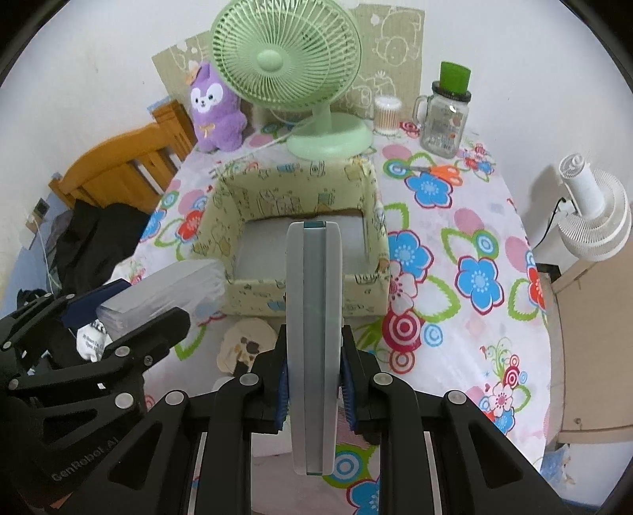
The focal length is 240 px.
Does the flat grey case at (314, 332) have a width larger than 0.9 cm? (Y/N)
Y.
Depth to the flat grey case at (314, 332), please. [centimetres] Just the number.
8.6
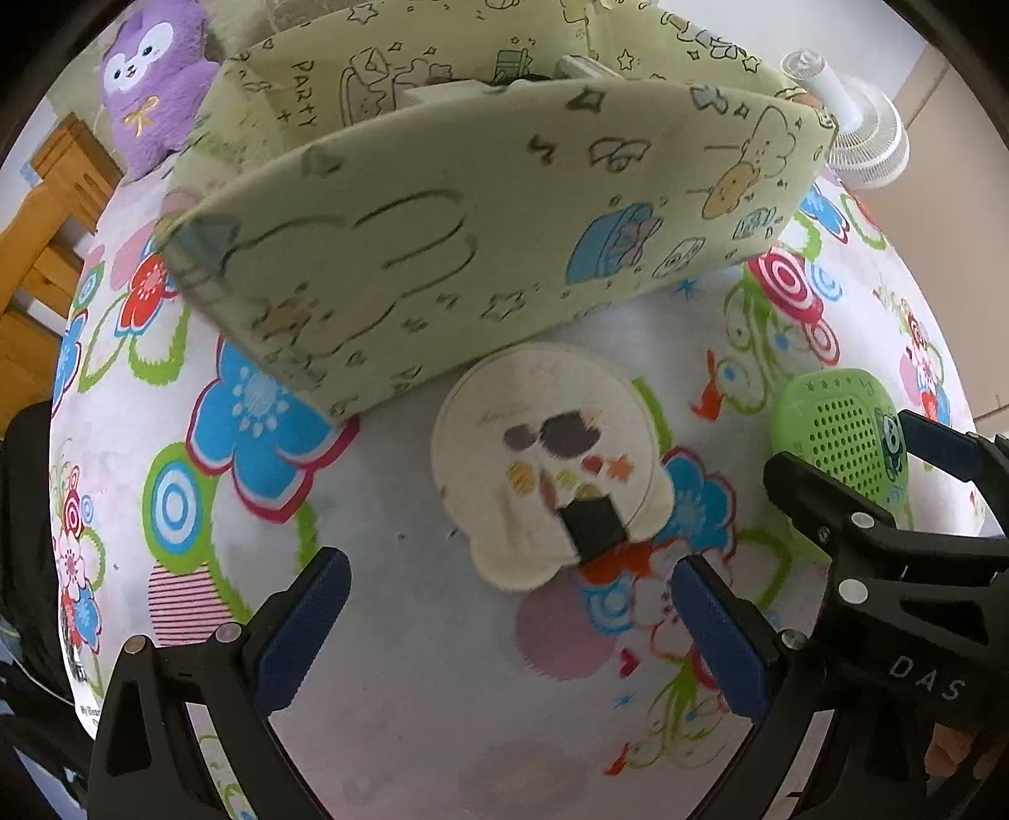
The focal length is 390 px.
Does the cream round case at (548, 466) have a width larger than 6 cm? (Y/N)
Y.
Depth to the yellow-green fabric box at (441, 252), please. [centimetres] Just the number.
6.9
